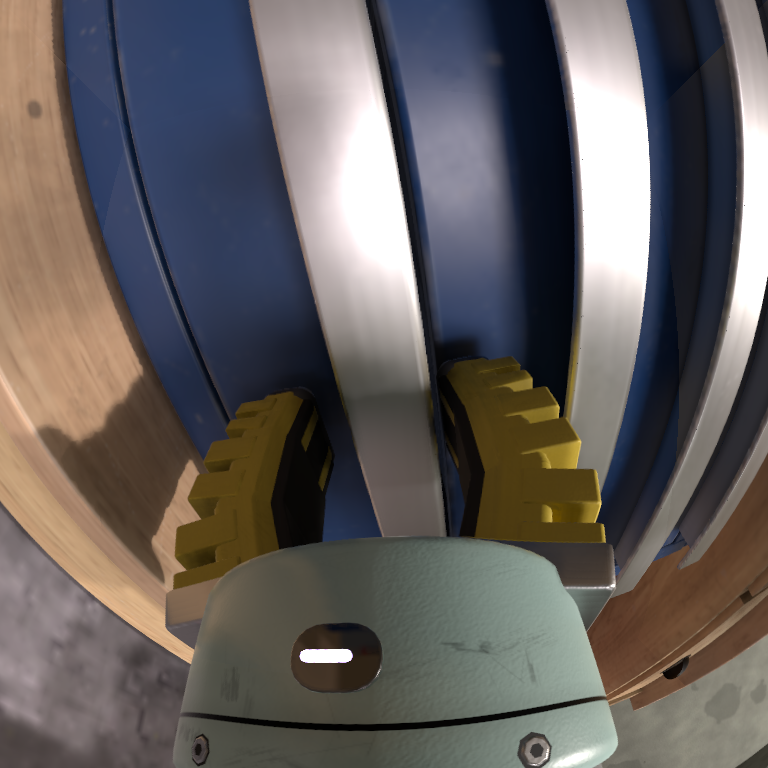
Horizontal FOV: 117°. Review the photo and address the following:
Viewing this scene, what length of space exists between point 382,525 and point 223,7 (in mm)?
181

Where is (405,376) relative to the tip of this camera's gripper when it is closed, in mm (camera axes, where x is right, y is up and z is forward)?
(6, 17, -22)

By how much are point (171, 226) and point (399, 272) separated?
80 millimetres

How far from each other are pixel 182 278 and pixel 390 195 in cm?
8.0

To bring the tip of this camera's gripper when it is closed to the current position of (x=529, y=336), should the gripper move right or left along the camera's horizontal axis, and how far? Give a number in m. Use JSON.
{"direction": "right", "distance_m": 0.053}

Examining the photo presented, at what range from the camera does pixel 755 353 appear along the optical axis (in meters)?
0.135

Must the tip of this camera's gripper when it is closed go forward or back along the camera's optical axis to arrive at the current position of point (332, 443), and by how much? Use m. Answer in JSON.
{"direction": "forward", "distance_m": 0.033}

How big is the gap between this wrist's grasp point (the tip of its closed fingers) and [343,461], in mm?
46

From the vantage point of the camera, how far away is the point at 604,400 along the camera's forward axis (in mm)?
102

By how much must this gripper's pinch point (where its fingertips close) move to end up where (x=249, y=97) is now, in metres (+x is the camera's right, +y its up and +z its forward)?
(-0.039, 0.099, -0.035)

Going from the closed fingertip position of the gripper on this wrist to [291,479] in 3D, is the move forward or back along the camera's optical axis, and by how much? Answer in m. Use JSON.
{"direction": "back", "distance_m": 0.029}

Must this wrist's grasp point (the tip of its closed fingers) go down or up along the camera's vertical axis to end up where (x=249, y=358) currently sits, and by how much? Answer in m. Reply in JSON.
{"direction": "up", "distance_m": 0.024}

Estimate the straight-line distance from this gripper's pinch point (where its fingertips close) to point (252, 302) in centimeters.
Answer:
6.0

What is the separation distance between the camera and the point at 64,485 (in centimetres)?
7.7

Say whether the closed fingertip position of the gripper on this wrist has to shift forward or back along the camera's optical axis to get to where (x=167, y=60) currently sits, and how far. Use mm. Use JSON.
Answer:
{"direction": "back", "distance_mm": 46}

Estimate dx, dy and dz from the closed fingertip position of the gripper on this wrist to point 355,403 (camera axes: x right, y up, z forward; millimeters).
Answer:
(-7, 10, -18)

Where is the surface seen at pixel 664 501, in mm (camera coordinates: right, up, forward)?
(132, -55, 137)

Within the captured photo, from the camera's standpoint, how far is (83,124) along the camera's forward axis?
0.077 meters

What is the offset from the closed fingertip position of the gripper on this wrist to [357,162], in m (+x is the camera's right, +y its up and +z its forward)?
(-0.005, 0.061, -0.050)

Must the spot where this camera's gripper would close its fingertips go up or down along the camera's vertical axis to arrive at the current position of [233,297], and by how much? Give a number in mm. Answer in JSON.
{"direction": "up", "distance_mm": 44}
